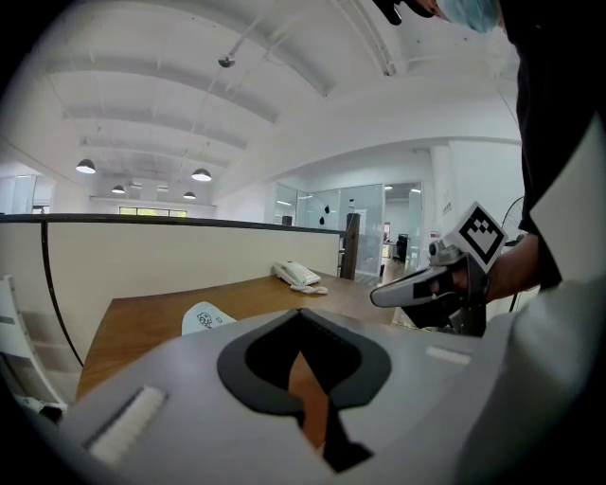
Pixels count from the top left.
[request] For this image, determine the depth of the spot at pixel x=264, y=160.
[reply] 330.9 centimeters
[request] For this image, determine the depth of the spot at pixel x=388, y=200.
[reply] 394.5 centimeters
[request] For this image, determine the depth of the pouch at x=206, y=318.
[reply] 25.5 centimeters
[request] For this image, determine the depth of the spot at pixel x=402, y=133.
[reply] 135.1 centimeters
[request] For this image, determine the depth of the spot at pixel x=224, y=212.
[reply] 485.1 centimeters
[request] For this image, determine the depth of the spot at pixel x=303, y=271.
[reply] 72.1 centimeters
